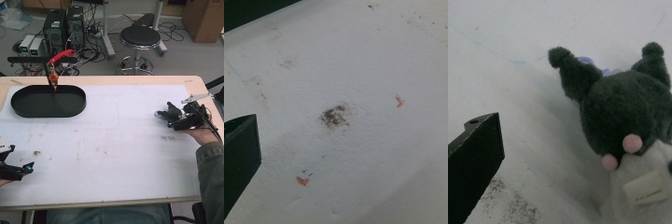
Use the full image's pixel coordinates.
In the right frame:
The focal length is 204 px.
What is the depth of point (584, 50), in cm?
19.4
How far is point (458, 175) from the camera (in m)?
0.061
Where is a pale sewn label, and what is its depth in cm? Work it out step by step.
Location: (647, 186)
Edge pixels: (628, 199), (666, 181)
Size in pixels = √((666 − 628)² + (199 − 181)²) = 42 px
True size ≈ 2.1 cm
Distance from the camera = focal length × true size ÷ size in pixels = 204 × 2.1 ÷ 42 = 10.2 cm
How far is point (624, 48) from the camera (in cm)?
20.0
